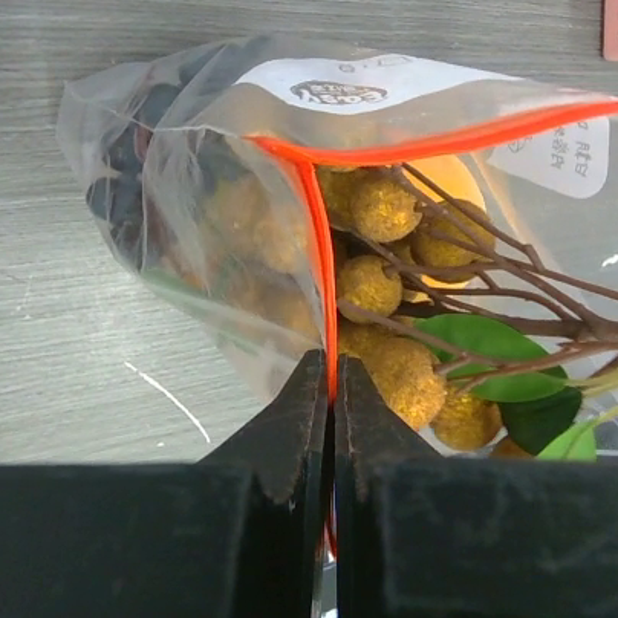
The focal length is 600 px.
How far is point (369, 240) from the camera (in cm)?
17.8
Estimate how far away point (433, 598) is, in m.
0.030
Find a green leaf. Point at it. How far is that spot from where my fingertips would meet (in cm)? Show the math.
Where the fingertips would meet: at (328, 364), depth ≈ 14.9 cm
Green leaf: at (536, 422), depth ≈ 16.8 cm
Ahead = object depth − fingertip depth = 16.8 − 14.9 = 1.9 cm
Right of the fingertips ≈ 5.8 cm
Down from the fingertips ≈ 1.9 cm
Total distance = √(ahead² + right² + down²) = √(1.9² + 5.8² + 1.9²) = 6.4 cm
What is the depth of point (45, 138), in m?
0.301
